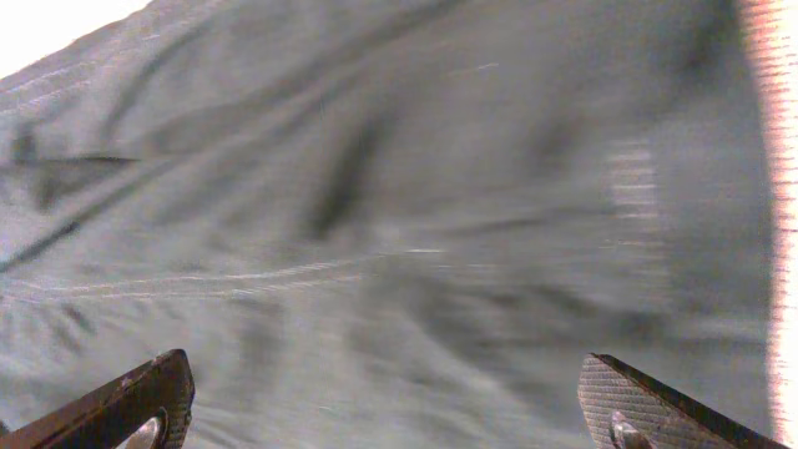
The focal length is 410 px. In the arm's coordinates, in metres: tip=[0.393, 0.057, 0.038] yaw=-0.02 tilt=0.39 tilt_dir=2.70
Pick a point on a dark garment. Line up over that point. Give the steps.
Dark garment: at (389, 198)
Where the gripper would land: (446, 287)
Offset right in the picture ≈ -0.022 m
Offset up in the picture ≈ 0.030 m
Picture right, in the arm's axes = (cos(yaw), sin(yaw)) = (cos(-0.02), sin(-0.02)) = (1.000, -0.020)
Picture up, in the arm's axes = (-sin(yaw), cos(yaw)) = (0.020, 1.000)
Move = offset right * picture right + offset up * picture up = -0.022 * (1.000, -0.020) + 0.030 * (0.020, 1.000) = (-0.021, 0.030) m
Goal = tip + move = (0.393, 0.057) + (-0.021, 0.030) = (0.372, 0.087) m
Distance to move = sqrt((-0.021)^2 + 0.030^2) = 0.037 m
Lined up before the move (within 0.02 m)? 0.037 >= 0.02, so no
